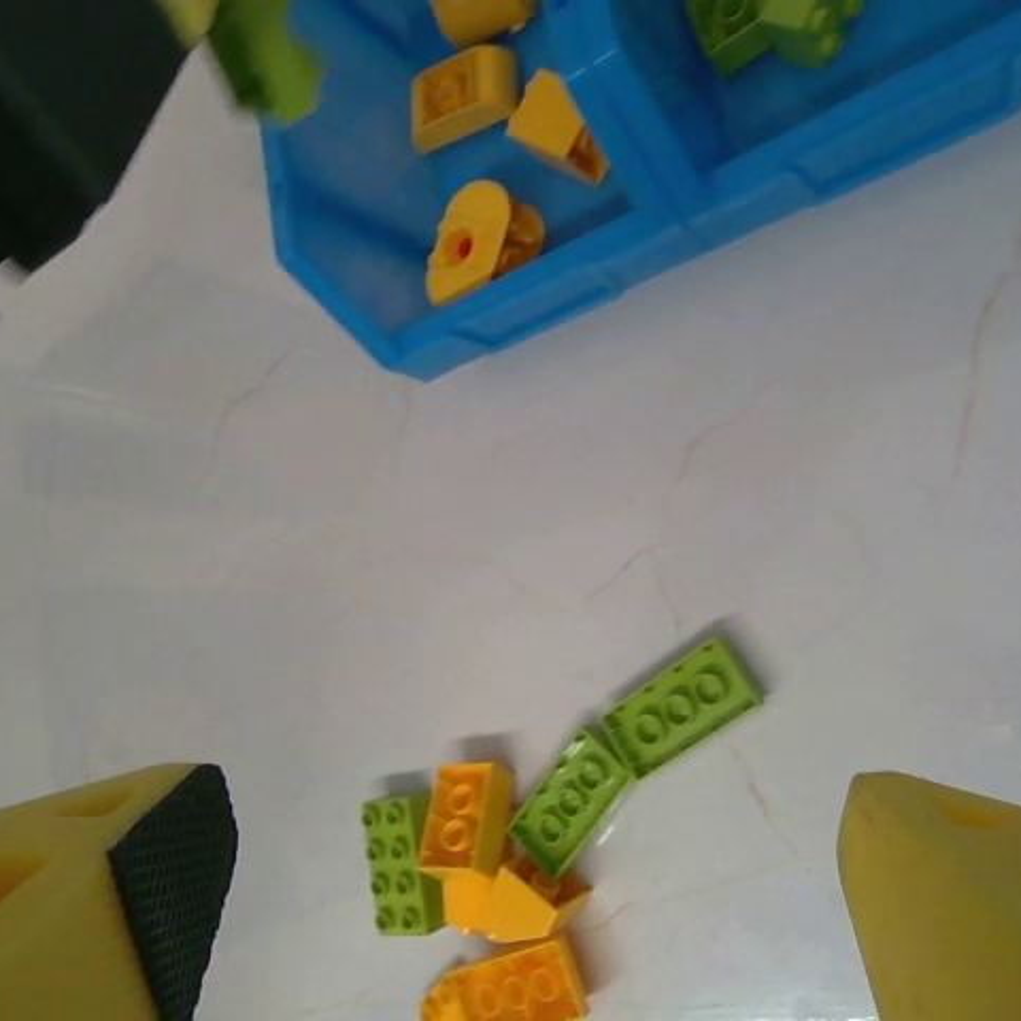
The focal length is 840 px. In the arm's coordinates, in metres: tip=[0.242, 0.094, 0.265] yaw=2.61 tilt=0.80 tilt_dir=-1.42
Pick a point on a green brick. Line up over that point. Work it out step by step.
Green brick: at (703, 692)
Spot straight below the gripper: (905, 673)
Offset right in the image ~ -0.076 m
Offset up in the image ~ -0.010 m
Image right, in the arm's axes = (cos(yaw), sin(yaw)) = (cos(2.61), sin(2.61)) = (-0.862, 0.507)
Image up, in the arm's axes = (-sin(yaw), cos(yaw)) = (-0.507, -0.862)
Move = offset right * image right + offset up * image up = -0.076 * (-0.862, 0.507) + (-0.010) * (-0.507, -0.862) = (0.071, -0.030) m
Target = tip + move = (0.242, 0.094) + (0.071, -0.030) = (0.313, 0.064) m
Length of the move = sqrt(0.071**2 + (-0.030)**2) = 0.077 m
Lined up already (within 0.02 m)? 0.077 >= 0.02, so no
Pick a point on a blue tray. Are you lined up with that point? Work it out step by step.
Blue tray: at (717, 158)
Spot straight below the gripper: (905, 673)
Offset right in the image ~ -0.053 m
Offset up in the image ~ 0.200 m
Image right, in the arm's axes = (cos(yaw), sin(yaw)) = (cos(2.61), sin(2.61)) = (-0.862, 0.507)
Image up, in the arm's axes = (-sin(yaw), cos(yaw)) = (-0.507, -0.862)
Move = offset right * image right + offset up * image up = -0.053 * (-0.862, 0.507) + 0.200 * (-0.507, -0.862) = (-0.056, -0.199) m
Target = tip + move = (0.242, 0.094) + (-0.056, -0.199) = (0.186, -0.105) m
Length of the move = sqrt((-0.056)**2 + (-0.199)**2) = 0.207 m
Lined up (within 0.02 m)? 0.207 >= 0.02, so no
